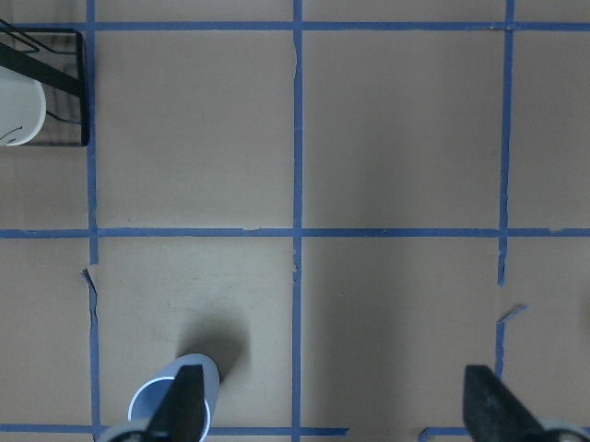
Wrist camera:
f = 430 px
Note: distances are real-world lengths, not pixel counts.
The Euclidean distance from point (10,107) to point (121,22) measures 18.0 centimetres.
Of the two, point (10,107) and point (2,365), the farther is point (2,365).
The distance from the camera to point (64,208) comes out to 50.3 centimetres.
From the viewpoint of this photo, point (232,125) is 49.8 centimetres away.
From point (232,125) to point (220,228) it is 12.1 centimetres.
